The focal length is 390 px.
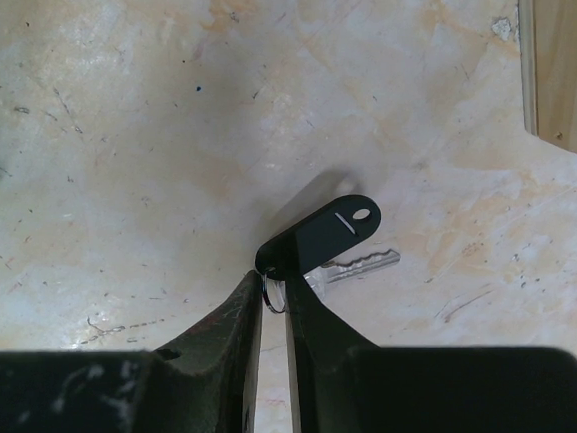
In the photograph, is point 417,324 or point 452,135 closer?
point 452,135

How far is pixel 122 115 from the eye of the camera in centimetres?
11.3

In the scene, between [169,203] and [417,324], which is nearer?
[169,203]

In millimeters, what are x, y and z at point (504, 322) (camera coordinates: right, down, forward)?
(112, 55, 201)

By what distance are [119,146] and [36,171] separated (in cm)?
2.5

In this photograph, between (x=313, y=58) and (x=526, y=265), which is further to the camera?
(x=526, y=265)

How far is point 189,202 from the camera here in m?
0.130

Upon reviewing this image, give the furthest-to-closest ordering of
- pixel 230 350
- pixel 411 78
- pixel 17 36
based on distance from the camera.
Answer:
1. pixel 411 78
2. pixel 17 36
3. pixel 230 350

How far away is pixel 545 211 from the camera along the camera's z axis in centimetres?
16.9

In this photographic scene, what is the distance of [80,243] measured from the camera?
129mm

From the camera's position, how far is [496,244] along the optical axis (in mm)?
172

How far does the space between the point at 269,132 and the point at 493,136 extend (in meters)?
0.084

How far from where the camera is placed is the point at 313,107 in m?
0.124

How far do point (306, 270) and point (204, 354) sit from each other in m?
0.081

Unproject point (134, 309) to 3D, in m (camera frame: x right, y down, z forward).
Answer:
(-0.058, 0.035, 0.146)

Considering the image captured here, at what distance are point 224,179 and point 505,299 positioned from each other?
15.2cm

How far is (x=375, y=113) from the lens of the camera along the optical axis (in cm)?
13.0

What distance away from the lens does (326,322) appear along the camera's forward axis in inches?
3.61

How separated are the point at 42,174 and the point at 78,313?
0.180 ft

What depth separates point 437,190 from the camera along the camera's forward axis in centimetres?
15.1

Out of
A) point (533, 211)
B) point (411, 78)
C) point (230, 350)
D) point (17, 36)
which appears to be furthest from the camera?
point (533, 211)

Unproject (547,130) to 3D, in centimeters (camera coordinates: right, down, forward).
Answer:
(9.0, -3.0, 13.5)
